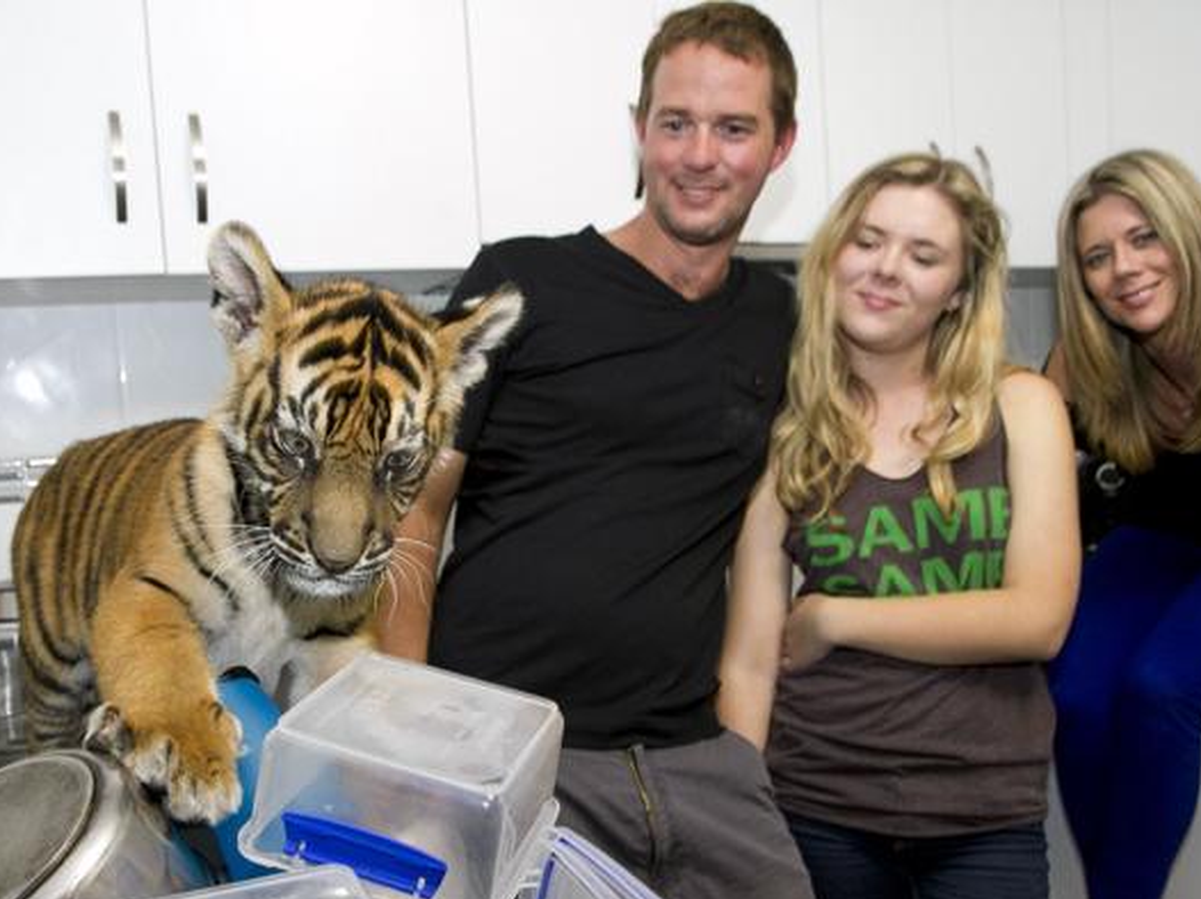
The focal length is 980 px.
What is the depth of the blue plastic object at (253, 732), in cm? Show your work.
Endpoints: (248, 669), (241, 880)
Physical size ≈ 16.1 cm
Size in pixels = sqrt((248 - 241)^2 + (880 - 669)^2) = 211 px
Depth = focal length * physical size / size in pixels = 980 * 16.1 / 211 = 74.8 cm
